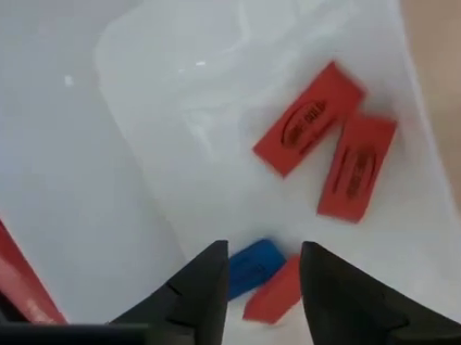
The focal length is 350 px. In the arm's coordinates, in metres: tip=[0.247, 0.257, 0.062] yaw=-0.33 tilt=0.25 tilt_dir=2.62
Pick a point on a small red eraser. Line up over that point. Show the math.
Small red eraser: pixel (369, 130)
Spot straight below the gripper: (288, 198)
Offset right in the image ~ 0.031 m
Offset up in the image ~ 0.035 m
Image right, in the arm's axes = (cos(yaw), sin(yaw)) = (cos(-0.33), sin(-0.33)) = (0.946, -0.324)
Image up, in the arm's axes = (-sin(yaw), cos(yaw)) = (0.324, 0.946)
Move = offset right * image right + offset up * image up = 0.031 * (0.946, -0.324) + 0.035 * (0.324, 0.946) = (0.041, 0.023) m
Target = tip + move = (0.247, 0.257) + (0.041, 0.023) = (0.288, 0.280) m
Length of the move = sqrt(0.041**2 + 0.023**2) = 0.047 m
Lined up to begin with (within 0.02 m)? 0.047 >= 0.02, so no
